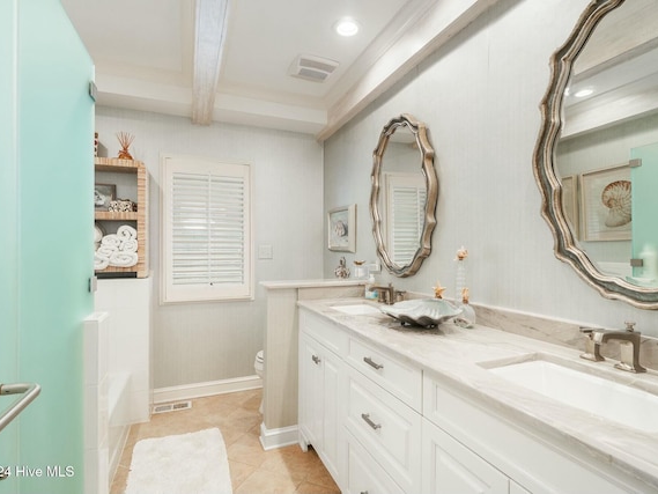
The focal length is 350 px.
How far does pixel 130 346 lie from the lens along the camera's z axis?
274 centimetres

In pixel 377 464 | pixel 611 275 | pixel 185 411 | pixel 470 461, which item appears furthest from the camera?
pixel 185 411

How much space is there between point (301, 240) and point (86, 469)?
258 cm

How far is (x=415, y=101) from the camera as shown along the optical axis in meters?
2.20

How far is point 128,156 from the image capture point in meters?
2.89

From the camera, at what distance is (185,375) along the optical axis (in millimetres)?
3226

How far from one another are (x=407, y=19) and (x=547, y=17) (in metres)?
0.92

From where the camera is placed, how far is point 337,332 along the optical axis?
1779 mm

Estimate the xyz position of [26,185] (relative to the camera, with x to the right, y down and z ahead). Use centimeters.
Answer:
(-83, -17, 97)

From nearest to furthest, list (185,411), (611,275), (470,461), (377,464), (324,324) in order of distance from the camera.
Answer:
(470,461)
(611,275)
(377,464)
(324,324)
(185,411)

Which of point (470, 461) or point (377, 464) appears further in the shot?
point (377, 464)

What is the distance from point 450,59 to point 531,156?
0.83 meters

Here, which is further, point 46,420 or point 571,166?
point 571,166

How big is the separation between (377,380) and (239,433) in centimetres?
166

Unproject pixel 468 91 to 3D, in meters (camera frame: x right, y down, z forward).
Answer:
(0.73, -0.80, 1.77)

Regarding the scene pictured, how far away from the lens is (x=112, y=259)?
8.87 ft

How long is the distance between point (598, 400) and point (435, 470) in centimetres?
52

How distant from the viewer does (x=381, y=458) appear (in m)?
1.35

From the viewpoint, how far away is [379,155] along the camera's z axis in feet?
8.39

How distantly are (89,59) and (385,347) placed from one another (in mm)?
1725

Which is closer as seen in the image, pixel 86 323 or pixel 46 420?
pixel 46 420

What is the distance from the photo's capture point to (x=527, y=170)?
1447 millimetres

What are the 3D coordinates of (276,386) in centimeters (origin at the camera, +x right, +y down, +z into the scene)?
(-36, 97, 240)
